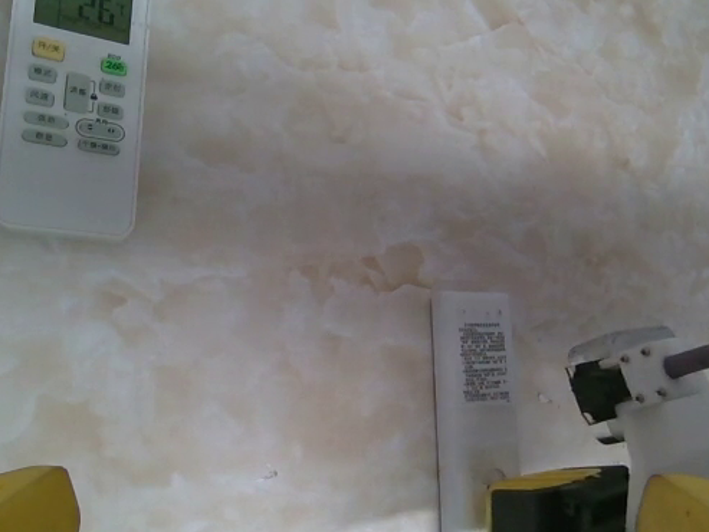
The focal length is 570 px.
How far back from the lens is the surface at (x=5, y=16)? 24.9 cm.
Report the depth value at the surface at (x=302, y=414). 27.8 cm.
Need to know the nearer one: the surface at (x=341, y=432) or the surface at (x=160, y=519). The surface at (x=160, y=519).
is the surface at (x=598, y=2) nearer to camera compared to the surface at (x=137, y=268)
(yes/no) No.
